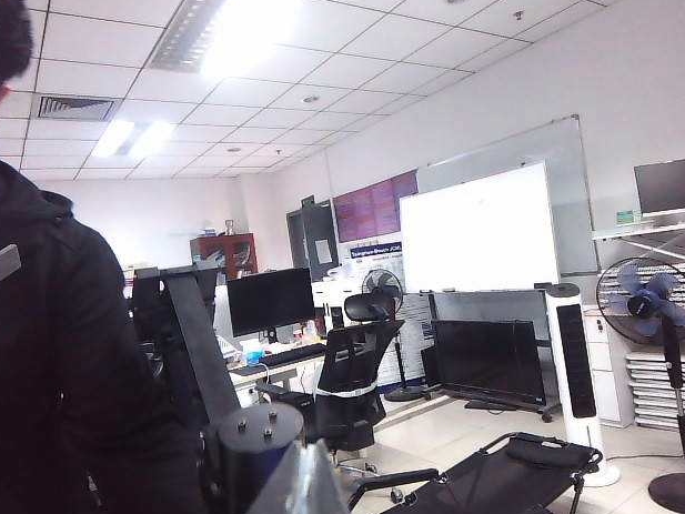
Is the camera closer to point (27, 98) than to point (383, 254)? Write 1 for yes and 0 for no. 1
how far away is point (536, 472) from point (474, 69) 3.13 metres
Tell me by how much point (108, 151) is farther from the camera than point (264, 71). 1.10 metres
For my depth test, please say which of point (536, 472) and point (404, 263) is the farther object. point (404, 263)
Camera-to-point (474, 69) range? 4.06 metres
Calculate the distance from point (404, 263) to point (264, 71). 2.06 metres
